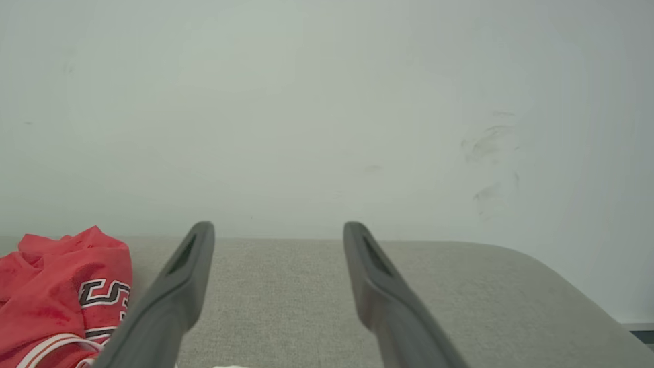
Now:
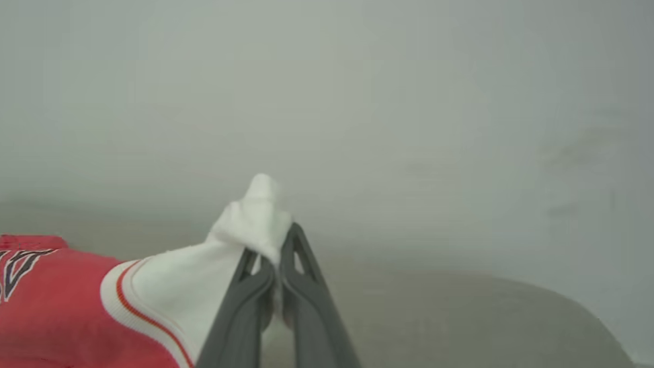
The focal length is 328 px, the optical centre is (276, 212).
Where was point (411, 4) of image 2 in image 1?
[363, 38]
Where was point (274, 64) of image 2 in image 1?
[263, 85]
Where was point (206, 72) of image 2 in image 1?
[205, 94]
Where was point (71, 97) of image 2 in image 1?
[72, 123]
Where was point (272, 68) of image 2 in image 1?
[262, 89]
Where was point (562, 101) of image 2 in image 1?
[475, 101]
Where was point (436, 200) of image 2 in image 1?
[399, 189]
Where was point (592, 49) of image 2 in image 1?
[488, 63]
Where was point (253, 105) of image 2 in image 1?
[246, 120]
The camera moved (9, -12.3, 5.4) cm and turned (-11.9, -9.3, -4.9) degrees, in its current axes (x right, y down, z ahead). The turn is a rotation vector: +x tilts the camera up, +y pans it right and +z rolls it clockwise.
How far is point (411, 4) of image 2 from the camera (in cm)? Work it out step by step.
Match in image 1: (363, 38)
Lens distortion: small
Corrected for the turn = (363, 38) rotated by (11.9, 9.3, 4.9) degrees = (464, -66)
Disparity in y = -66 - 4 = -70 px
Pixels from centre = -66 - 212 = -278 px
Depth = (focal length * move down - pixels from centre * move ahead) / disparity = (328 * (-12.3) - (-278) * 5.4) / (-70) = (-4034.4 - (-1501.2)) / (-70) = -2533.2 / (-70) = 36.2 cm
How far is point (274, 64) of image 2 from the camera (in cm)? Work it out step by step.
Match in image 1: (263, 85)
Lens distortion: small
Corrected for the turn = (263, 85) rotated by (11.9, 9.3, 4.9) degrees = (334, -2)
Disparity in y = -2 - 64 = -66 px
Pixels from centre = -2 - 212 = -214 px
Depth = (focal length * move down - pixels from centre * move ahead) / disparity = (328 * (-12.3) - (-214) * 5.4) / (-66) = (-4034.4 - (-1155.6)) / (-66) = -2878.8 / (-66) = 43.6 cm
